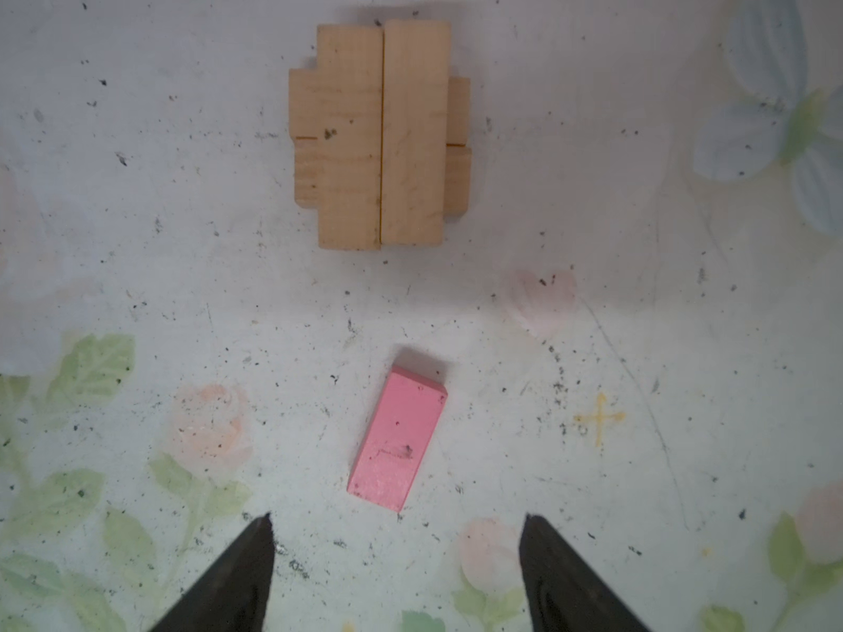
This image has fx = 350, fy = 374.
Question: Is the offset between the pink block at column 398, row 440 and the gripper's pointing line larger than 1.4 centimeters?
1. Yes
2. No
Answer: 1

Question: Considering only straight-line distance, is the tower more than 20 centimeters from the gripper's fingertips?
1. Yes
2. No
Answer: 2

